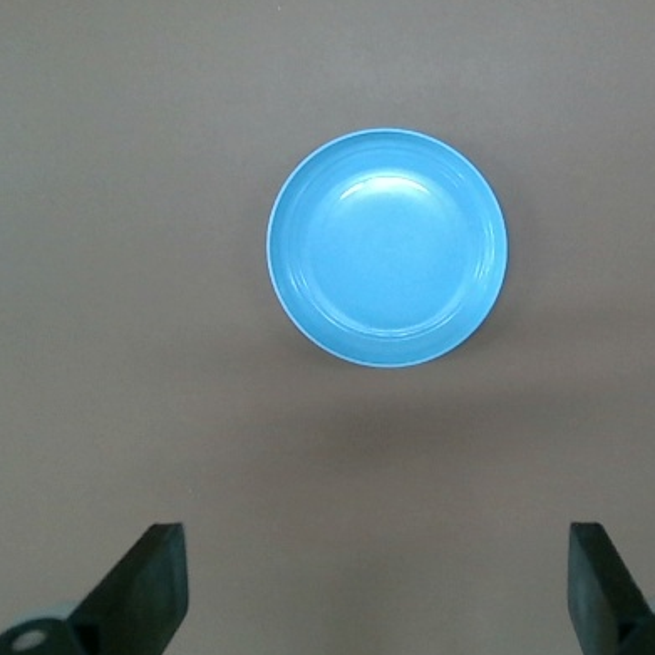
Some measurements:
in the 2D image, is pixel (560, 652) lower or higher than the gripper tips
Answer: Lower
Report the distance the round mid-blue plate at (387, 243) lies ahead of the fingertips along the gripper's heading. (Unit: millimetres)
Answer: 395
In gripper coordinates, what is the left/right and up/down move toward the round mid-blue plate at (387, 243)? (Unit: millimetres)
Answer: 18 left and 69 up
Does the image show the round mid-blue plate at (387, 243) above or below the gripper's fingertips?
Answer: Above
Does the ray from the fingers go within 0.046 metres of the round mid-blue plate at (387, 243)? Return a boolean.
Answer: False
